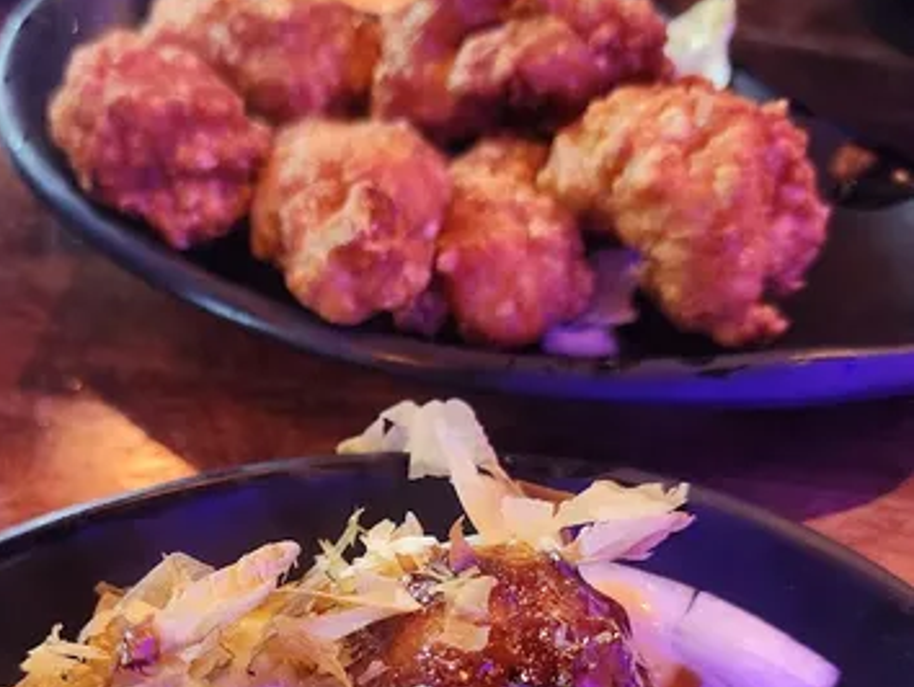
the point at x=375, y=626 vs the point at x=543, y=311 nearer ... The point at x=375, y=626
proximity winner the point at x=83, y=538 vs the fried chicken piece seen at x=698, y=200 ... The point at x=83, y=538
camera depth of the point at x=73, y=401 ... 322 millimetres
